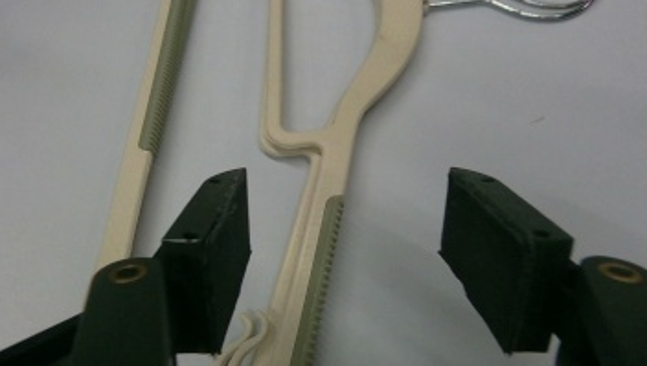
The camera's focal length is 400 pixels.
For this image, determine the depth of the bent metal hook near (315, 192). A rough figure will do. That's 15 cm.
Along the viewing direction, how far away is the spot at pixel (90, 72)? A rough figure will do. It's 20 cm away.
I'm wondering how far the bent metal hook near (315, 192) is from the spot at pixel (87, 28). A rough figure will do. About 17 cm, straight-line.
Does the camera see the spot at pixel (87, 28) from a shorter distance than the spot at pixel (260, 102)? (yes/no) no
